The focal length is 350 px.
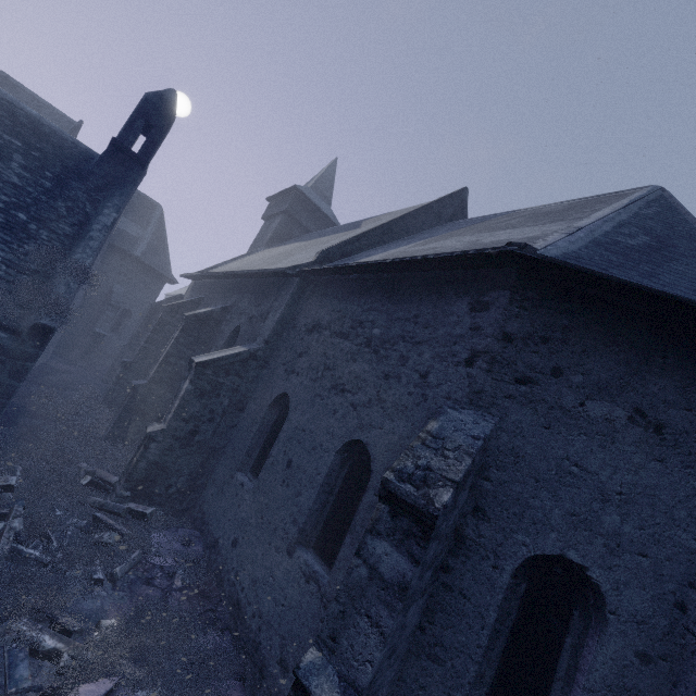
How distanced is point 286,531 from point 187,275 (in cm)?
1587

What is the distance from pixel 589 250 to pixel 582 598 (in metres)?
4.60

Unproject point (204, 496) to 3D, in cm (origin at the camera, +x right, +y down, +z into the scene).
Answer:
(-352, 365, 856)

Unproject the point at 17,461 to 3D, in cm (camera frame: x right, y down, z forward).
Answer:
(-744, 256, 784)

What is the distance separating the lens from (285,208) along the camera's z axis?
21906mm

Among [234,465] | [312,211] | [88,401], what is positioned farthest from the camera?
[312,211]

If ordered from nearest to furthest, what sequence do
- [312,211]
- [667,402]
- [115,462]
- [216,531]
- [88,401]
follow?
[667,402], [216,531], [115,462], [88,401], [312,211]

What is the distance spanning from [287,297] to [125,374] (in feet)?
32.5

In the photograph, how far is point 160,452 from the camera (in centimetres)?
813

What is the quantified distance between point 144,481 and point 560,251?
31.0 feet

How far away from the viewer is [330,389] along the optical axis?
6.86 meters

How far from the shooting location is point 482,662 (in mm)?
4012

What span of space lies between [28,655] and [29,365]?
6208 millimetres

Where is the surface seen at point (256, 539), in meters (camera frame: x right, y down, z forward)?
(-1.70, 3.56, 6.45)

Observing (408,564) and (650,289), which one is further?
(650,289)

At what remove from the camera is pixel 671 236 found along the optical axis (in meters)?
5.84

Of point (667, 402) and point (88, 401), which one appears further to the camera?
point (88, 401)

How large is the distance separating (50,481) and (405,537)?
807 centimetres

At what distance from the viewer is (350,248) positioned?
10320 millimetres

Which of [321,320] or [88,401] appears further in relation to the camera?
[88,401]

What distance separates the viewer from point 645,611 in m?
3.79

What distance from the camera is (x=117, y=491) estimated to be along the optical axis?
25.5 ft

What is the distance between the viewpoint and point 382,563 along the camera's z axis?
3.45 metres
